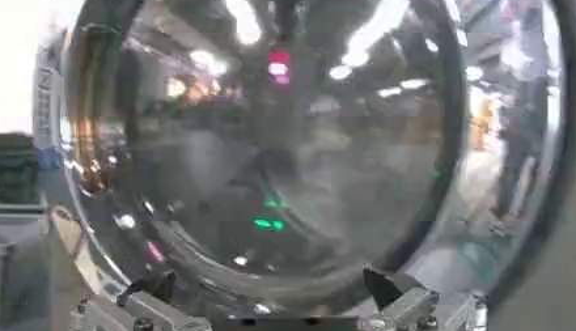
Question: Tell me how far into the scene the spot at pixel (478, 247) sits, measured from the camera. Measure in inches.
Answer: 14.9 inches

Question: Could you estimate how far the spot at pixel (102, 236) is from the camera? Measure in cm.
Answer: 47.6 centimeters

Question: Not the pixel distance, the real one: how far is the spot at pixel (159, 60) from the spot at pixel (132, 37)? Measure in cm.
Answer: 4.1 centimeters

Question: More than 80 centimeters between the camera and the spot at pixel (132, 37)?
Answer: nope

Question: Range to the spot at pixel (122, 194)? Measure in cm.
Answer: 51.1 centimeters

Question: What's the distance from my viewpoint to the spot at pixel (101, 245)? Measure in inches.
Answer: 18.5 inches

